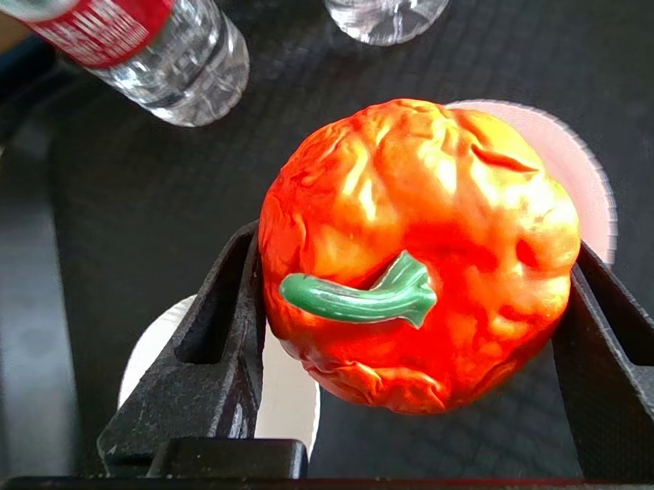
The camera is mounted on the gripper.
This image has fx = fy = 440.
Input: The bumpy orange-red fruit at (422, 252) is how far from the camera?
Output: Approx. 8.2 centimetres.
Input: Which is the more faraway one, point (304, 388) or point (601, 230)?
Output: Point (304, 388).
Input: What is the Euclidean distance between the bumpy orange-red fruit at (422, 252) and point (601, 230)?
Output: Approx. 13.1 centimetres.
